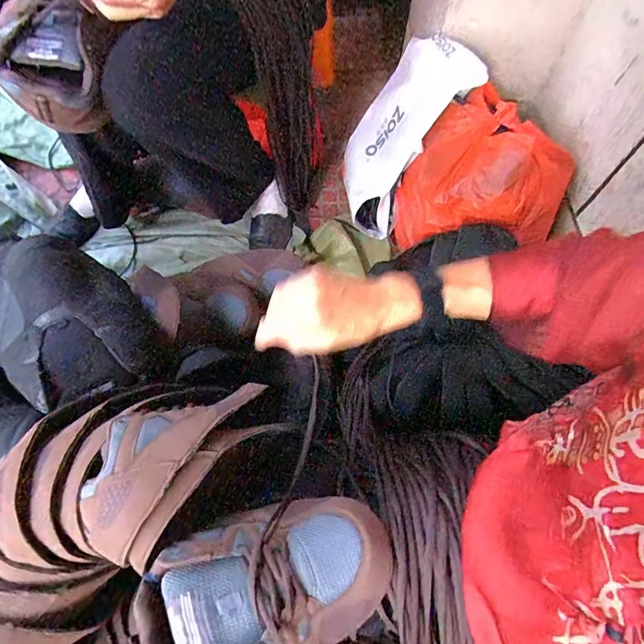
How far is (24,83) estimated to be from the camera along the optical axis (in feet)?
1.56

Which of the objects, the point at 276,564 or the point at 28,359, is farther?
the point at 28,359

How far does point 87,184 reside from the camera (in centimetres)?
82.6

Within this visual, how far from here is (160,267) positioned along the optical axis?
88.9cm

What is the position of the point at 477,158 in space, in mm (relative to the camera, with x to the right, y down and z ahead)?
(256, -269, 682)

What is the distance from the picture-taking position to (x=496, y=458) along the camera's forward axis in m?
0.35

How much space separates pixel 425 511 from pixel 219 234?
0.70 metres

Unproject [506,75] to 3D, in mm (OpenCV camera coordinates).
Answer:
(386, -514, 869)

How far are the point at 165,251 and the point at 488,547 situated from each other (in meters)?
0.80

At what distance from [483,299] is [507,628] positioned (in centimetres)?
25.4

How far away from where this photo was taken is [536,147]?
654 mm

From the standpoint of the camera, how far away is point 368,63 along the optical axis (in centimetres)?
108.1

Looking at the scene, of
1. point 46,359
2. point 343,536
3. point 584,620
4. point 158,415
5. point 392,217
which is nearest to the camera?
point 584,620

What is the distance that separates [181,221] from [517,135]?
25.91 inches

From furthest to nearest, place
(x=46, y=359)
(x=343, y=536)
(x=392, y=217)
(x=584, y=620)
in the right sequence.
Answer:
1. (x=392, y=217)
2. (x=46, y=359)
3. (x=343, y=536)
4. (x=584, y=620)

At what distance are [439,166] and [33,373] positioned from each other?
0.70 meters

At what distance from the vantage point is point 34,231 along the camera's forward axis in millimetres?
914

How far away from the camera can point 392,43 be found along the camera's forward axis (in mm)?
1052

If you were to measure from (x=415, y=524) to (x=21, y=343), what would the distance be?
0.49m

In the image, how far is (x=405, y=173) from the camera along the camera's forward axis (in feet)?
2.59

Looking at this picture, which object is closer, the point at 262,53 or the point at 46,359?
the point at 46,359

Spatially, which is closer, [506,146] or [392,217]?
[506,146]

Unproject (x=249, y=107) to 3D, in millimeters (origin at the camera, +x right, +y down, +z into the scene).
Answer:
(-122, -359, 698)
